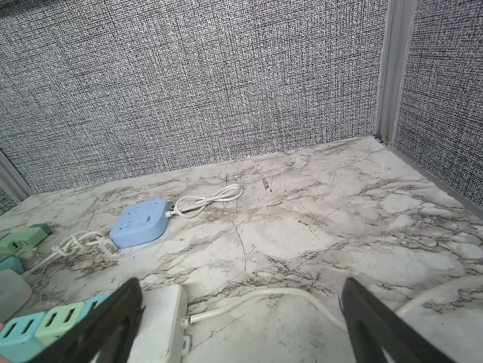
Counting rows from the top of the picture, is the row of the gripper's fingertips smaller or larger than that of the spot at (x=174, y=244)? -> larger
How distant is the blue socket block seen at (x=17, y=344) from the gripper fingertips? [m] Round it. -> 0.27
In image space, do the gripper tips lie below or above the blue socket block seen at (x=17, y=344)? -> above
